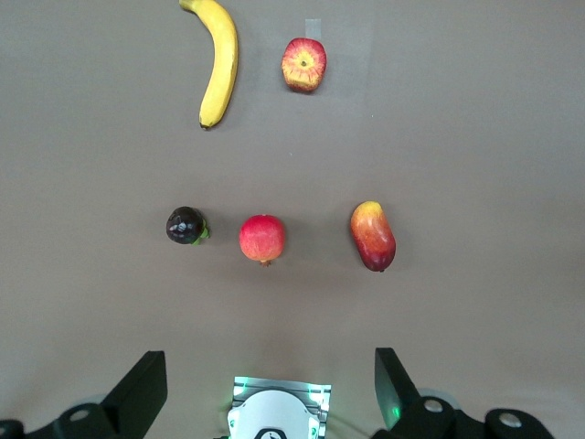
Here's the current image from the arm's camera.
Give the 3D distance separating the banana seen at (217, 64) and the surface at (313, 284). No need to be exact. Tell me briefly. I get 0.40 metres.
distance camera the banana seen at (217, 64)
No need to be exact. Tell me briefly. I'd estimate 0.53 metres.
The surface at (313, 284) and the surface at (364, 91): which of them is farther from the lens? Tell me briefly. The surface at (313, 284), it's more distant.
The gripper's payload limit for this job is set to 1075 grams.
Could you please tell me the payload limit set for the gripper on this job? The payload limit is 1075 grams.
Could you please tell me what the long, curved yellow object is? It is a banana.
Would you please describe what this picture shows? Five pieces of fruit or fruit-like produce, in yellow, red and dark purple, are spread out on a plain grey surface, with black and white gripper parts visible along the bottom edge.
